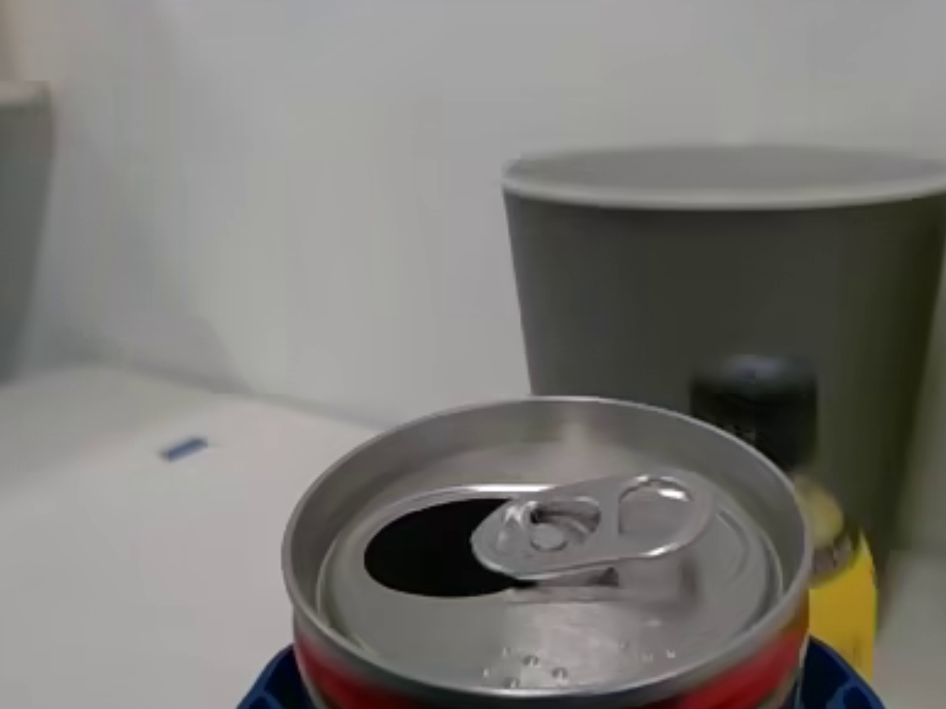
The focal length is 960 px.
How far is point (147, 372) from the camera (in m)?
0.853
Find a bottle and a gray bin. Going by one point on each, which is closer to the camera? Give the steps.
Bottle: pixel (773, 404), depth ~ 21.4 cm
Gray bin: pixel (639, 275), depth ~ 34.4 cm
Depths: 21.4 < 34.4
Answer: bottle
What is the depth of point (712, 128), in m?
0.515
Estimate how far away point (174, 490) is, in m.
0.628
